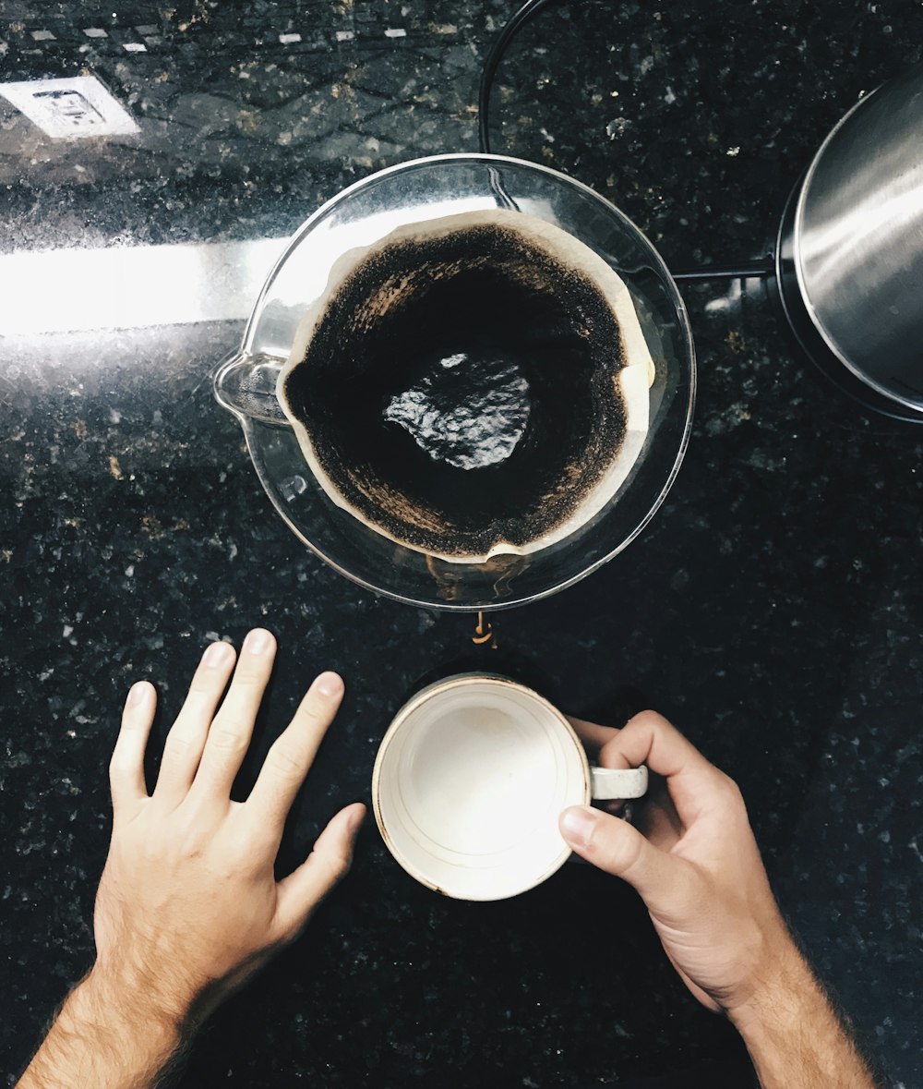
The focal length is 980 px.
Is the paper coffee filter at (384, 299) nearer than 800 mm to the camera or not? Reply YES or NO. YES
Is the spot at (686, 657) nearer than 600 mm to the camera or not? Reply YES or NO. YES
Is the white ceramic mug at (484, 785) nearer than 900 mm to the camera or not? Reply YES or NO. YES
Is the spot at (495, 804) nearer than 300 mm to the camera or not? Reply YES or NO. NO
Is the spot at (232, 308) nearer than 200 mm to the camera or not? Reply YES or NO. NO
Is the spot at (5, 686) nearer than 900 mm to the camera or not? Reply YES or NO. YES
